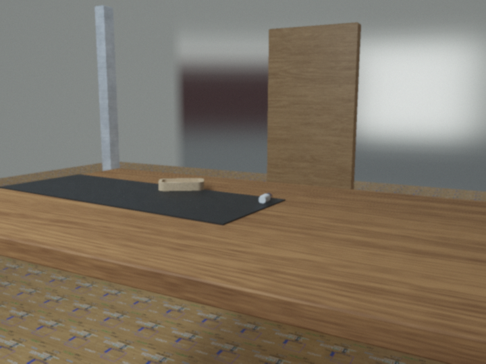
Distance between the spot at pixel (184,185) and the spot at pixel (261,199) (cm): 19.2
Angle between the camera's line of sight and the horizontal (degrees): 10
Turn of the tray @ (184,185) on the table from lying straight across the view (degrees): 6
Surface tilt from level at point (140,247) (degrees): 0
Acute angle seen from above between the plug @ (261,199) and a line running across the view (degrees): 67
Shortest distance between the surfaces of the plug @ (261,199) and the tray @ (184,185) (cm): 15.4
